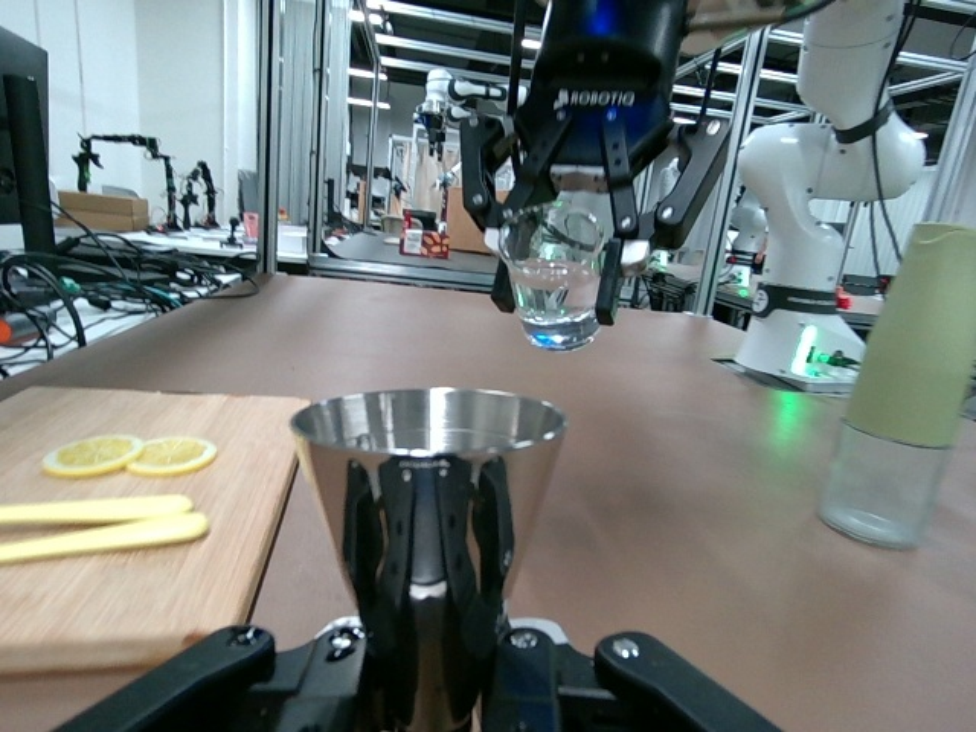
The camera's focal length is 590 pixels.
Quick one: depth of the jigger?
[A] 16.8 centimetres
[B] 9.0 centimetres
B
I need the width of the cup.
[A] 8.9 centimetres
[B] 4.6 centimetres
B
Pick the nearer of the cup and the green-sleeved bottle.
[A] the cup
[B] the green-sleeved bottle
A
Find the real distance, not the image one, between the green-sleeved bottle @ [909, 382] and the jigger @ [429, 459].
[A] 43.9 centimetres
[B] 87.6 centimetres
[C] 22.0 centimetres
A
